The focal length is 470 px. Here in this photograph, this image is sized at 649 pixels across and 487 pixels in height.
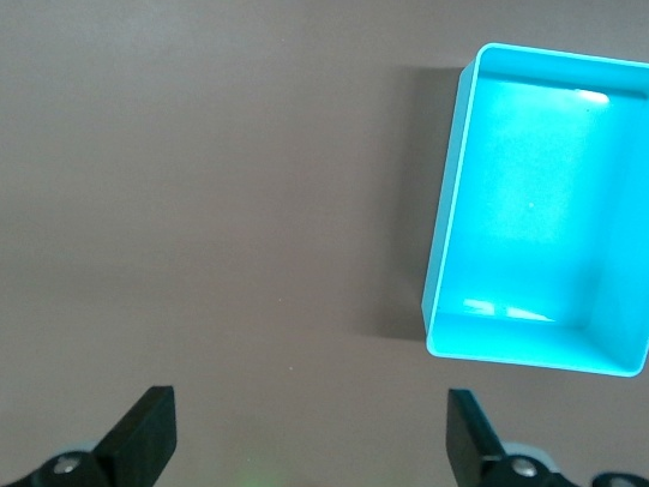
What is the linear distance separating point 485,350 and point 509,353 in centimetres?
2.6

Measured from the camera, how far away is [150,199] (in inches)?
22.48

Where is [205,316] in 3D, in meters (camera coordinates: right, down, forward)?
(-0.152, 0.093, 0.605)

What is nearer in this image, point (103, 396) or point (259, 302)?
point (259, 302)

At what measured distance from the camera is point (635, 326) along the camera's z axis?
0.48 m

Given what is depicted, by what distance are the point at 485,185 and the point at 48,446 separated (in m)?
0.68

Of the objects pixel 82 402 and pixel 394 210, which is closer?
pixel 394 210

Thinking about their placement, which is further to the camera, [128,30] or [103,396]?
[103,396]

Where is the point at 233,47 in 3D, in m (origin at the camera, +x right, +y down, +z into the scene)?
(-0.103, -0.222, 0.523)

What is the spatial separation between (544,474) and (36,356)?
688 mm

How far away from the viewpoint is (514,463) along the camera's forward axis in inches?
4.12

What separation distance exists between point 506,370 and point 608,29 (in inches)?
16.91

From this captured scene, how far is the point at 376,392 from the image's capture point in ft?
2.04

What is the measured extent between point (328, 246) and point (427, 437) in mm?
301

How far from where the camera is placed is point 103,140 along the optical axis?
55.6 centimetres

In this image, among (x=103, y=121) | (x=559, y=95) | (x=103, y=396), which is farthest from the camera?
(x=103, y=396)

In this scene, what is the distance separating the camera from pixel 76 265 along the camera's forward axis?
23.49 inches

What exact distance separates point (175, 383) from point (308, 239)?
0.27 m

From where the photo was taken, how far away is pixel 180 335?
0.61 meters

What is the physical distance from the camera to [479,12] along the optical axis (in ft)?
1.64

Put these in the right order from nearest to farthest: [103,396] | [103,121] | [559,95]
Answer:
[559,95], [103,121], [103,396]

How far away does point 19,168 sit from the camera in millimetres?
569

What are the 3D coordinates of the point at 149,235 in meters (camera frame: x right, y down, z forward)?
(-0.216, -0.010, 0.582)
